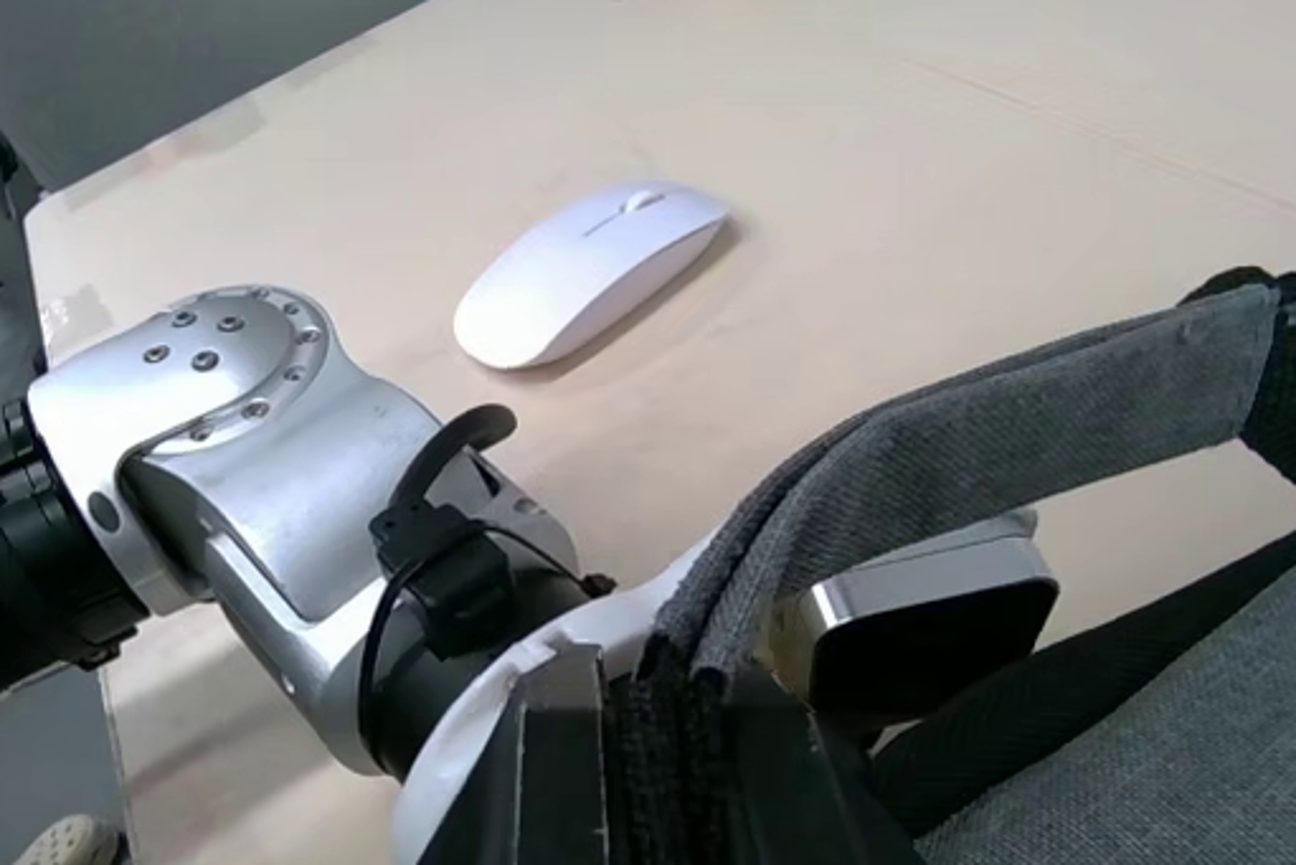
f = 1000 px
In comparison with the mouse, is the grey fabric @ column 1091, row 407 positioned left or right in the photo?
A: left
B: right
B
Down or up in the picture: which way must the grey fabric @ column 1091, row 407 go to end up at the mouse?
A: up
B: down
A
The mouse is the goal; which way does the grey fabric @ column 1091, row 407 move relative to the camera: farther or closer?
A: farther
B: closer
A
